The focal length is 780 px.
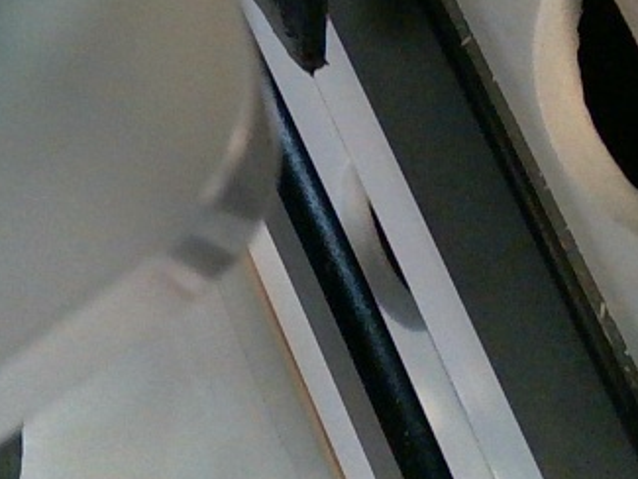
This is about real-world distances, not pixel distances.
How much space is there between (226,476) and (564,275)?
184 millimetres

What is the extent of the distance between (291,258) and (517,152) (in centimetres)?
3.6

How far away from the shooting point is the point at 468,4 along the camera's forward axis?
114mm

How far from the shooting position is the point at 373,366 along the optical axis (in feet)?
0.356

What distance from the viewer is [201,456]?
0.266 m

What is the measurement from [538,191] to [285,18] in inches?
1.82

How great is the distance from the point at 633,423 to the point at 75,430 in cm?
19.3

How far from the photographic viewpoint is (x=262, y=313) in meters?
0.284

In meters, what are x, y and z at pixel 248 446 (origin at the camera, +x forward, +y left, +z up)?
(0.272, 0.025, -0.072)

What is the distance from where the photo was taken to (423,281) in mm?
148

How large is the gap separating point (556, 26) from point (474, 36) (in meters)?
0.015

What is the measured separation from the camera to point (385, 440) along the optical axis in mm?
108

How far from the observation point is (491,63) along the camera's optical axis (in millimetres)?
115

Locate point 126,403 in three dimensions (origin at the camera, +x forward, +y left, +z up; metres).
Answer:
(0.262, 0.065, -0.056)

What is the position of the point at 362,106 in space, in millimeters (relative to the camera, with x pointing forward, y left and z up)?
(143, -8, 24)

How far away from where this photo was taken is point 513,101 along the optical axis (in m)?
0.113

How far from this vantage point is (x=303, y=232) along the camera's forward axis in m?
0.111

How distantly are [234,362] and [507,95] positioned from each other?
18.4cm
